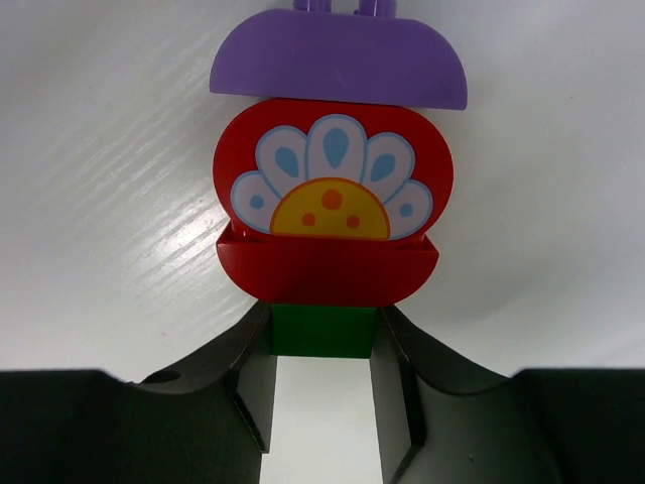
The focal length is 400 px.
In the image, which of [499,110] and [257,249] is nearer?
[257,249]

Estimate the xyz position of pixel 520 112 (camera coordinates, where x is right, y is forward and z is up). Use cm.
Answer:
(6.3, 13.0, 4.4)

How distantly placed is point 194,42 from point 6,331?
131mm

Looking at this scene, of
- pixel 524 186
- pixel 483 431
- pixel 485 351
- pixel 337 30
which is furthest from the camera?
pixel 485 351

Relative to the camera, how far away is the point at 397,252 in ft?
0.36

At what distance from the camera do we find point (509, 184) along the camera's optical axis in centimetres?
13.9

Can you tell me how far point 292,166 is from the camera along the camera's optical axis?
0.332 ft

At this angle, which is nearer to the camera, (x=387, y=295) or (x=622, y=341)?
(x=387, y=295)

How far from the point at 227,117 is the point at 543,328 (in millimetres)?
148

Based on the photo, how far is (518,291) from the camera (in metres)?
0.16

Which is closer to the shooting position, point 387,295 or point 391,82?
point 391,82

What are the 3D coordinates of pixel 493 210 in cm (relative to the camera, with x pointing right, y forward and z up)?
(5.9, 14.3, 1.3)

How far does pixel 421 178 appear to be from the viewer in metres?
0.10

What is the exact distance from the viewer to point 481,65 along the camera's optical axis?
0.12m

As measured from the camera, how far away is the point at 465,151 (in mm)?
134

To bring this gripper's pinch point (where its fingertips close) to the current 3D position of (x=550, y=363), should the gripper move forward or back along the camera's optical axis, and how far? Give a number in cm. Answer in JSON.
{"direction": "forward", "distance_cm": 2.2}

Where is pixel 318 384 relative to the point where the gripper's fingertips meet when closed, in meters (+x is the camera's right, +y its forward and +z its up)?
(-0.002, 0.020, -0.037)

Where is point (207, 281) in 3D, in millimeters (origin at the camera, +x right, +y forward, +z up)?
(-46, 148, -13)

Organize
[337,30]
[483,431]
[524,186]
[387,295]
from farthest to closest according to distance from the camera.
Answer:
[524,186] > [387,295] > [337,30] > [483,431]

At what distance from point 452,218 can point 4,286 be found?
0.17 meters

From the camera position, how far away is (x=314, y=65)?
92mm

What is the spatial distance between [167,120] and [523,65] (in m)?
0.11

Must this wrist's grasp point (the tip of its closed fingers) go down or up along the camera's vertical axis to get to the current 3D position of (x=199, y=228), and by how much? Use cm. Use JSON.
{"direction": "up", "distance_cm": 2.8}

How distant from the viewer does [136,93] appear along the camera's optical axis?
0.400 feet

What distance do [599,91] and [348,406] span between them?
0.501ft

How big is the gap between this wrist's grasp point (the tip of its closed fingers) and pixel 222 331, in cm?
4.2

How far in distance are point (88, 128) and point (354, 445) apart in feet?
0.55
